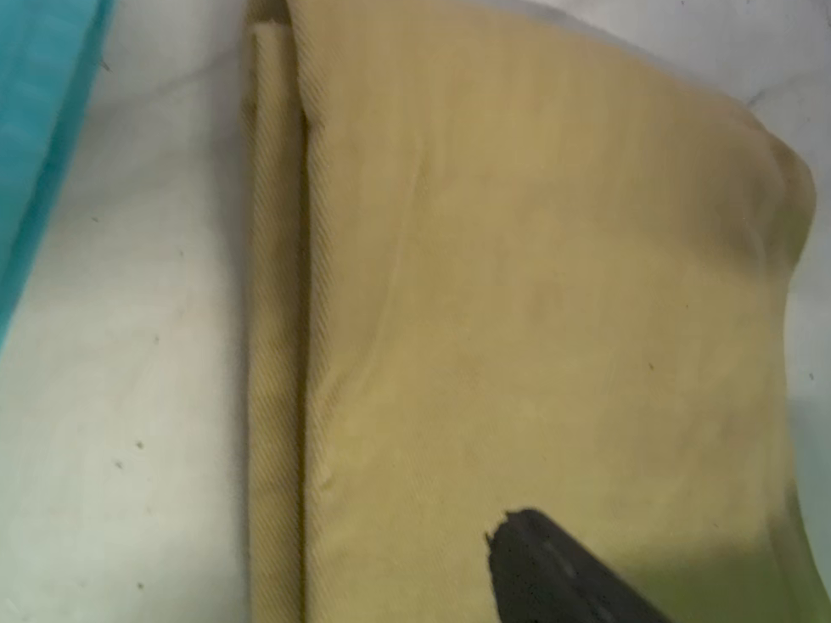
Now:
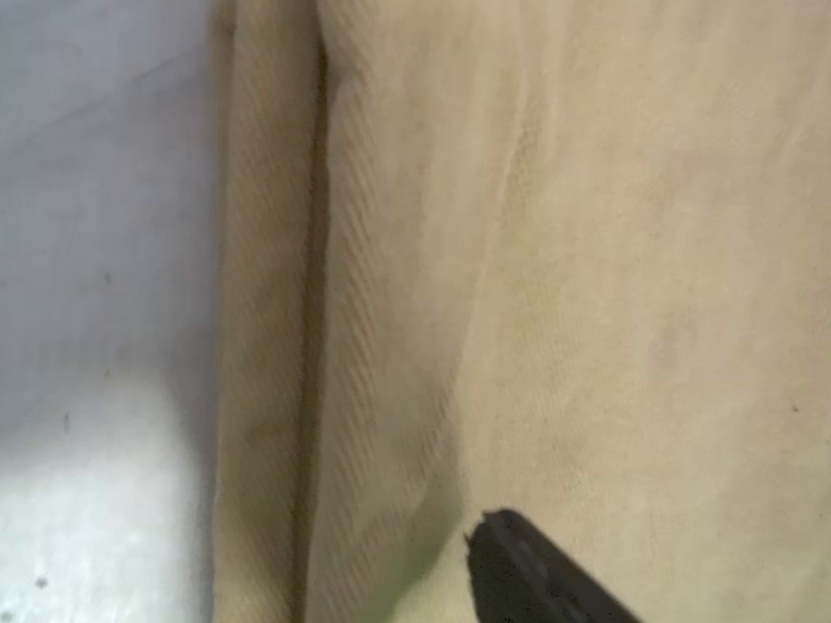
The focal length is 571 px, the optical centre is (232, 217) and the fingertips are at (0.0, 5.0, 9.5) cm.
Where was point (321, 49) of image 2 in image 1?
[305, 119]
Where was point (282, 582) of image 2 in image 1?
[291, 436]
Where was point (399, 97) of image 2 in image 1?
[347, 144]
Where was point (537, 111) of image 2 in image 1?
[430, 151]
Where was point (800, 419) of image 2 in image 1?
[657, 374]
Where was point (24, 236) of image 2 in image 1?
[135, 224]
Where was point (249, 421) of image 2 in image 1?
[269, 336]
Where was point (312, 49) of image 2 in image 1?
[298, 115]
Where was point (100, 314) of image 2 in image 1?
[177, 275]
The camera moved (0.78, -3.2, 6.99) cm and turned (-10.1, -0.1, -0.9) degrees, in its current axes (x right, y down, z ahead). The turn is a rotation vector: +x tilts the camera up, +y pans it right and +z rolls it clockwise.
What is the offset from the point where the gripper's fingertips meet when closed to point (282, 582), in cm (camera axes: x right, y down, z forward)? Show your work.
Same point in image 1: (291, 436)
Lens distortion: small
Corrected for the turn = (291, 436) rotated by (10.1, 0.1, 0.9) degrees = (287, 328)
Disparity in y = 328 − 582 = -254 px
Pixels from centre = 328 − 217 = 111 px
Depth = (focal length × move down − pixels from centre × move ahead) / disparity = (571 × (-3.2) − 111 × 6.99) / (-254) = (-1827.2 − 775.89) / (-254) = -2603.09 / (-254) = 10.2 cm
Right of the camera ≈ 0.9 cm
Down from the camera ≈ 6.1 cm
Offset = (right, down, depth) − fingertips = (0.9, 6.1, 10.2) − (0.0, 5.0, 9.5) = (0.9, 1.1, 0.7) cm
If I closed now, would that point be between the fingertips? maybe
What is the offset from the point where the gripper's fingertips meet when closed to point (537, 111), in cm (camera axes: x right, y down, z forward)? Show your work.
Same point in image 1: (430, 151)
Lens distortion: small
Corrected for the turn = (430, 151) rotated by (10.1, 0.1, 0.9) degrees = (440, 49)
Disparity in x = 440 − 537 = -97 px
Pixels from centre = 440 − 232 = 208 px
Depth = (focal length × move right − pixels from centre × move ahead) / disparity = (571 × 0.78 − 208 × 6.99) / (-97) = (445.38 − 1453.92) / (-97) = -1008.54 / (-97) = 10.4 cm
Right of the camera = (x − centre x) × depth / focal length = (537 − 232) × 10.4 / 571 = 5.6 cm
Down from the camera = (y − centre y) × depth / focal length = (111 − 217) × 10.4 / 571 = -1.9 cm
Offset = (right, down, depth) − fingertips = (5.6, -1.9, 10.4) − (0.0, 5.0, 9.5) = (5.6, -6.9, 0.9) cm
If I closed now, would that point be between the fingertips? no
